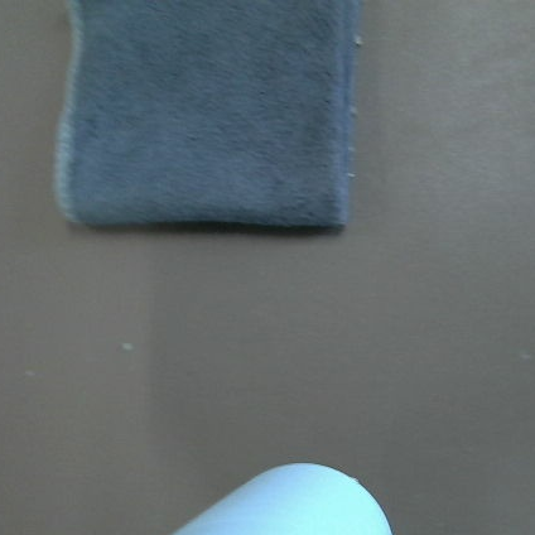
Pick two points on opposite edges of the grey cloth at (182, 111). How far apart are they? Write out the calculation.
Actual span ≈ 12.6 cm
Opposite edges: (63, 111), (351, 113)
Span in the image = √((351 − 63)² + (113 − 111)²) = 288 px
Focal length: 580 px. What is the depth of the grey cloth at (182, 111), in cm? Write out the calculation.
Depth = focal length × actual span / span in the image = 580 × 12.6 / 288 = 25.4 cm
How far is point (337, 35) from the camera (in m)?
0.250
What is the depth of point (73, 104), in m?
0.256
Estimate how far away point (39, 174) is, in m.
0.264
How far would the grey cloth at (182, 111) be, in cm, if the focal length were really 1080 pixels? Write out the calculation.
Depth = focal length × actual span / span in the image = 1080 × 12.6 / 288 = 47.2 cm
